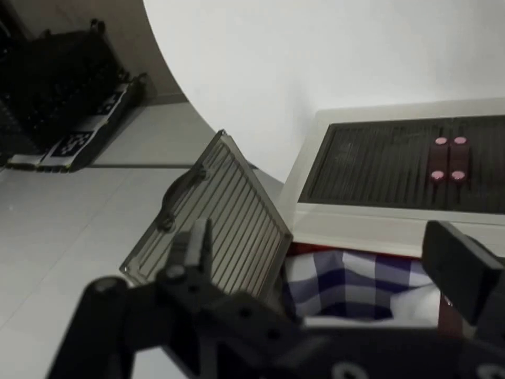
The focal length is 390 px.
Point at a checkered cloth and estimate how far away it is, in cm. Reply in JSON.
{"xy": [341, 283], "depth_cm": 57.2}
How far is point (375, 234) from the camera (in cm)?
49.0
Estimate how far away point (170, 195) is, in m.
0.403
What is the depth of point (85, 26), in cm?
187.1
